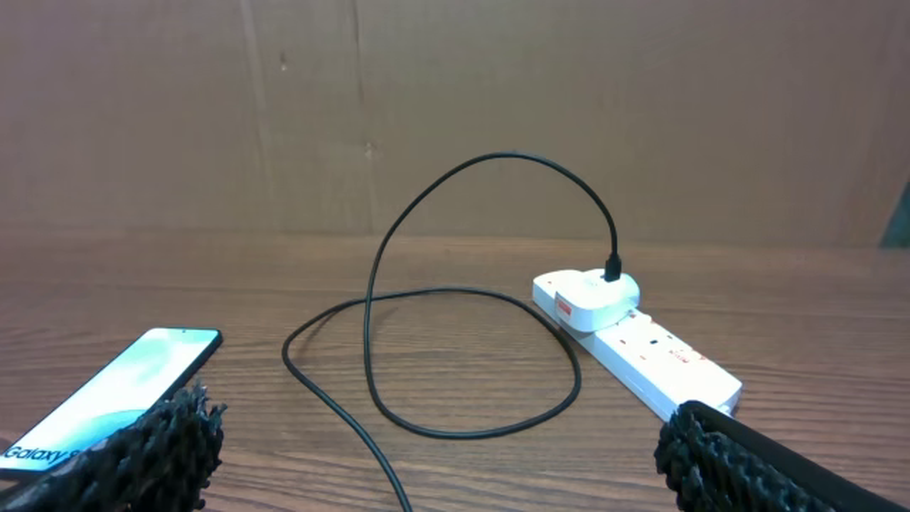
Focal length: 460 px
fingertips to the phone along approach axis:
23.3 centimeters.
the phone side relative to gripper (left/right):
Left.
